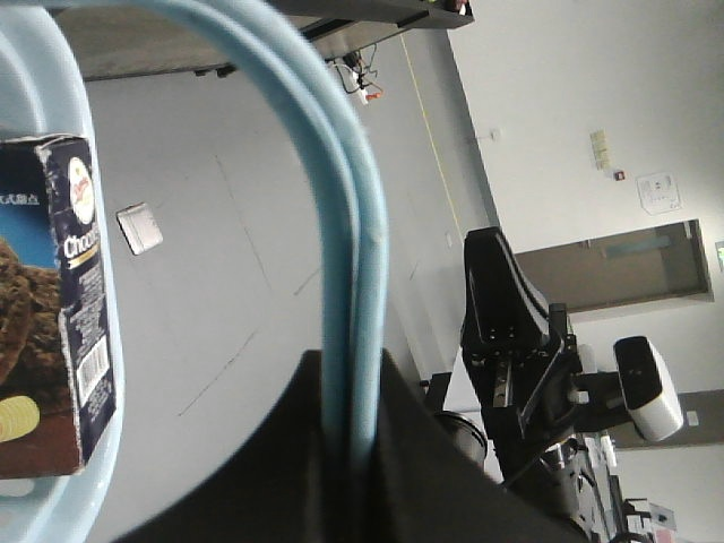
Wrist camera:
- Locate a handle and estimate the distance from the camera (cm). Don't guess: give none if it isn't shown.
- <341, 204>, 9 cm
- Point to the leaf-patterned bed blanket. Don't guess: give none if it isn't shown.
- none
